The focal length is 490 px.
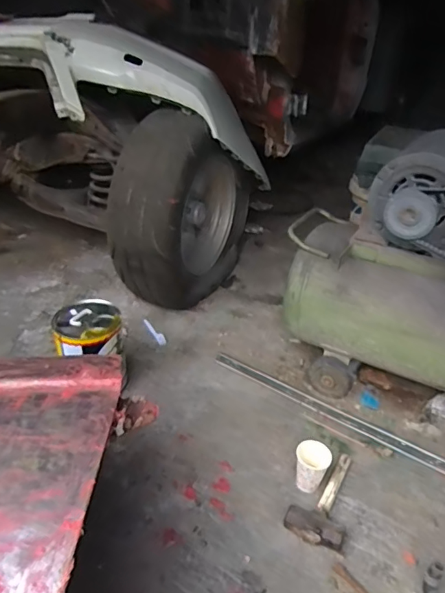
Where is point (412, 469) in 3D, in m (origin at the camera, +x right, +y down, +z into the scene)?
(0.421, 0.383, 1.065)

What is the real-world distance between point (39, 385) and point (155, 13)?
156.4cm

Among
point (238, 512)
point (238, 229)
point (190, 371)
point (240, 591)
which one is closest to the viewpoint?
point (240, 591)

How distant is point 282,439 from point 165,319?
580 mm

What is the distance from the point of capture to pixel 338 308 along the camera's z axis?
1111 millimetres

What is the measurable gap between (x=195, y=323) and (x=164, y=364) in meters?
0.204

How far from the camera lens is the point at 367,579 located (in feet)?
2.859

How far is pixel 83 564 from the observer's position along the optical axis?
0.863 metres

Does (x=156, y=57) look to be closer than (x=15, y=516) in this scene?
No

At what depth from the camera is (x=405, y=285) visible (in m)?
1.067

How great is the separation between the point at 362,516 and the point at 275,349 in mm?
551

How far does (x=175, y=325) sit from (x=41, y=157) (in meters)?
0.803

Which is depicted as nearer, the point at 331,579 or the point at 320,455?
the point at 331,579

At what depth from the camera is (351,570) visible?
2.902 ft

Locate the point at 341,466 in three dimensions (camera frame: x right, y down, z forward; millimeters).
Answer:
(262, 372, 1059)

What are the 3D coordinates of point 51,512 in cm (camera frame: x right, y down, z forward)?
(-21.4, 27.0, 61.3)

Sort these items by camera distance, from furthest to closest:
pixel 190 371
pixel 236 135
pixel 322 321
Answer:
1. pixel 236 135
2. pixel 190 371
3. pixel 322 321

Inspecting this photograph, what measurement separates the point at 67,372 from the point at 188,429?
1.330ft

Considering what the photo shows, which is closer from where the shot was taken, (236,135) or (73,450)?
(73,450)

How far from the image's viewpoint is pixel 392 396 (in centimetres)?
126.2

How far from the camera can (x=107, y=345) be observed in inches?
45.48

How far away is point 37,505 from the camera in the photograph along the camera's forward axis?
0.621 m

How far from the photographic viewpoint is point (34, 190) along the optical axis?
5.357 feet
